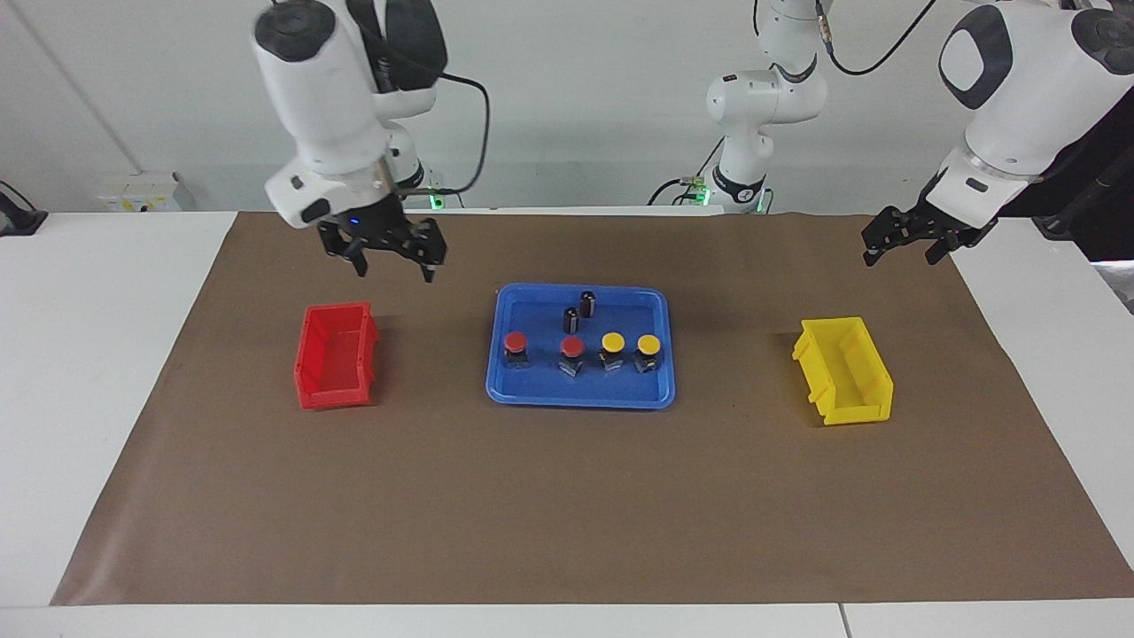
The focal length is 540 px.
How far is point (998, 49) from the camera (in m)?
0.541
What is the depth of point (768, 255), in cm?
117.4
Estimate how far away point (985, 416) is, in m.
0.972
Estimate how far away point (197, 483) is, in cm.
87.0
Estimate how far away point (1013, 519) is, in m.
0.866
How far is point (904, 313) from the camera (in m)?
1.097
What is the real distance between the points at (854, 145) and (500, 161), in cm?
122.9
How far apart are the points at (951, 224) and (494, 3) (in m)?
1.278
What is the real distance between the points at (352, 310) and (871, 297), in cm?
102.8
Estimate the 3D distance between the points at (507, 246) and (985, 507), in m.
0.977
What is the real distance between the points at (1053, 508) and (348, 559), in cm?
111.7
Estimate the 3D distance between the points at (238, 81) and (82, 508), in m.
1.281
